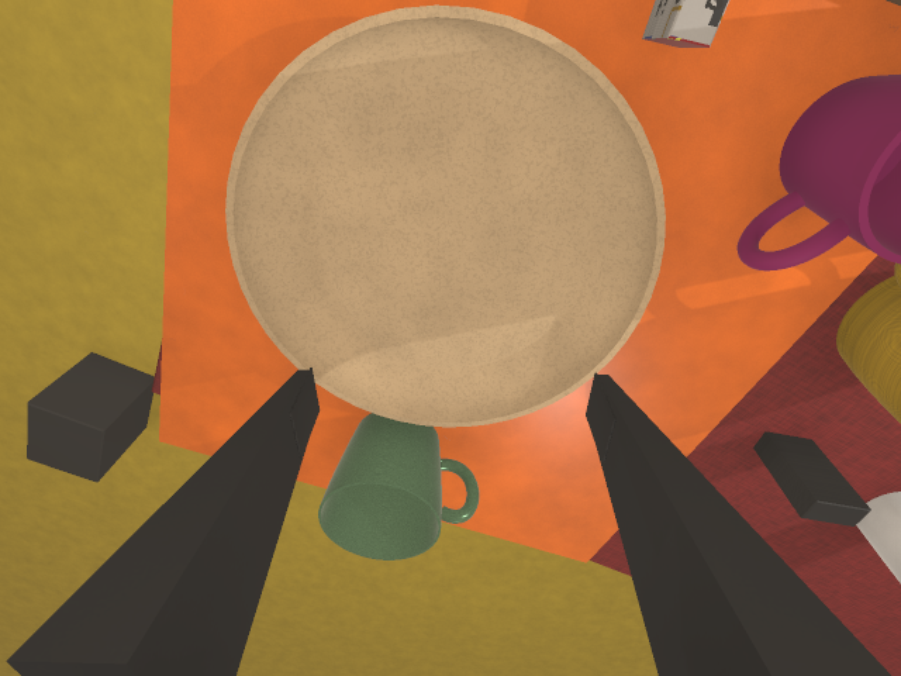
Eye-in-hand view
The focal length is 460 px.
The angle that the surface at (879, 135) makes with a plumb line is 3°.
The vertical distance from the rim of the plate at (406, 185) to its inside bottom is 2.7 cm.
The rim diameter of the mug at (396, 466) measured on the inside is 8.3 cm.
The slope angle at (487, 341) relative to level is 0°.
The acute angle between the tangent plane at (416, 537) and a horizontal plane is 87°.
